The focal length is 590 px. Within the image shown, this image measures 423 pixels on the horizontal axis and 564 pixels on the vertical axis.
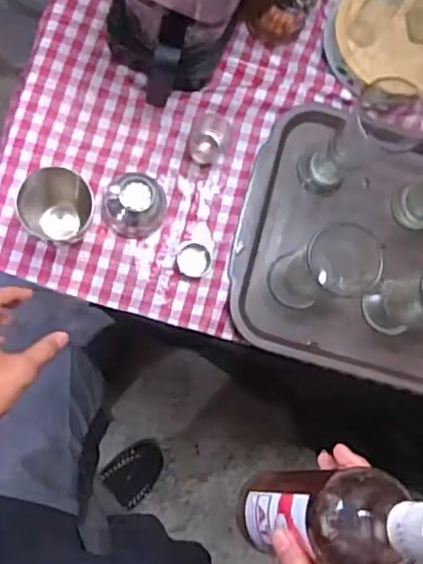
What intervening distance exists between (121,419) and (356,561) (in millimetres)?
984

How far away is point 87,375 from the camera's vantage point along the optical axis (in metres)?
0.777

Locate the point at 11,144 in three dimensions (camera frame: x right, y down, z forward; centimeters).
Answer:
(-23.1, -15.8, 66.8)

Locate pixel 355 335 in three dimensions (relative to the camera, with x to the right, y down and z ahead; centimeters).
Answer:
(17.0, 6.4, 71.9)

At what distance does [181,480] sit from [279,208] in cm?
81.0

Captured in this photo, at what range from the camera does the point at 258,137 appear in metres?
0.713

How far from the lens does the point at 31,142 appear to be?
67.0cm

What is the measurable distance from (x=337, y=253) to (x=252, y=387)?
0.781 metres

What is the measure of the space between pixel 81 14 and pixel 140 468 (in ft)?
3.023

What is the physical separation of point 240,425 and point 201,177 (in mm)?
811

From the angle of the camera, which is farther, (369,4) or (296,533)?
(369,4)

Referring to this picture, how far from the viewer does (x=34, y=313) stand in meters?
1.290

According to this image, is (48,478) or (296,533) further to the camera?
(48,478)

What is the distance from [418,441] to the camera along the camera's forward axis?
1.444 metres

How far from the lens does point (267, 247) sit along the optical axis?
0.708 meters

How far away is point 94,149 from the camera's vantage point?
0.682 meters

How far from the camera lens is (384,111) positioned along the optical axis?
0.728 m

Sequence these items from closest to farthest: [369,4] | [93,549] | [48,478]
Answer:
[93,549] < [48,478] < [369,4]

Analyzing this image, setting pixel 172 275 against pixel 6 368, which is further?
pixel 172 275

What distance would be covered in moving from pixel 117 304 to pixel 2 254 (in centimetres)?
14.0

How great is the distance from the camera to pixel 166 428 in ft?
4.357

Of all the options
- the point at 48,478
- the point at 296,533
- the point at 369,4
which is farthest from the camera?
the point at 369,4

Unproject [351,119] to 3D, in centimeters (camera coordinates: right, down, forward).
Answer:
(16.3, -19.0, 70.5)
